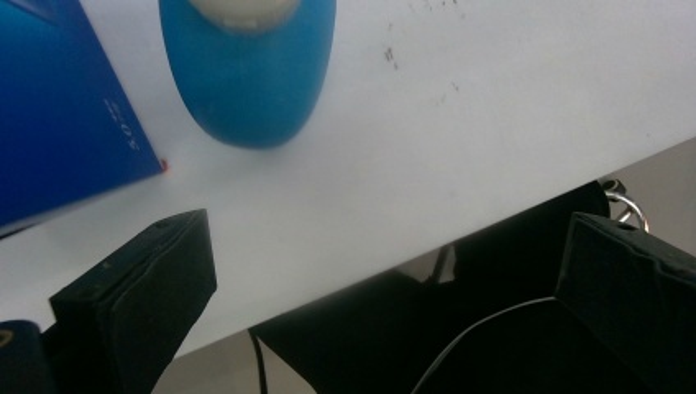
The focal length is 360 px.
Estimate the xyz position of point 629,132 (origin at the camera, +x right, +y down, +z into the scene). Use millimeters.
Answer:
(251, -58, 315)

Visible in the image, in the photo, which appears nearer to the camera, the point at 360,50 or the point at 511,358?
the point at 360,50

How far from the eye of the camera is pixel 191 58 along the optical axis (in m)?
0.102

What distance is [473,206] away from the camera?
0.306m

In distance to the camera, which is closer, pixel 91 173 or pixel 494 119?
pixel 91 173

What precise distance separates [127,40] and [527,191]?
1.094 ft

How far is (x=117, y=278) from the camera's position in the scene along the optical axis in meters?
0.061

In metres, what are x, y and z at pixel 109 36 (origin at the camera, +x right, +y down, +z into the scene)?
(-0.163, -0.109, 0.240)

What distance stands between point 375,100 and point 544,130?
5.90 inches

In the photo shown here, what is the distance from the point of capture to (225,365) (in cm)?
88.6

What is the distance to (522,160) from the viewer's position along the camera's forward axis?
12.02 inches

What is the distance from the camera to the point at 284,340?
42.6 centimetres

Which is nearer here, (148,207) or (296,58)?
(296,58)

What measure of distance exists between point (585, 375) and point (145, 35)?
0.489 meters

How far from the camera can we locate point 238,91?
0.107 meters

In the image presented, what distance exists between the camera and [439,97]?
0.930ft

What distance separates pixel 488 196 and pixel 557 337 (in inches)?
8.19

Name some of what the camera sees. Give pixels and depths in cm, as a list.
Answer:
- blue box wall (56, 115): 16.4 cm
- bottle (247, 74): 10.4 cm
